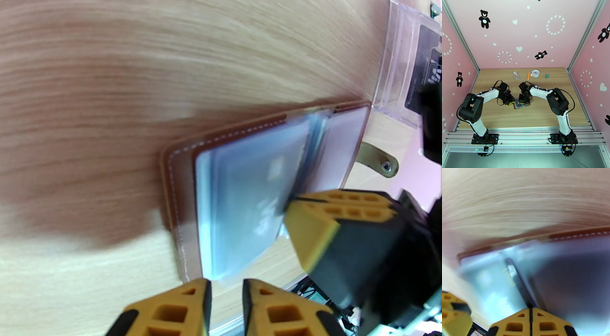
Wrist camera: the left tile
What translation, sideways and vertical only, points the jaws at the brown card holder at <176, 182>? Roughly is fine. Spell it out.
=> left: two centimetres, up: four centimetres
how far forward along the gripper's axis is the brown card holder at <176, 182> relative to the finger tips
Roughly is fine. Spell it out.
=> two centimetres
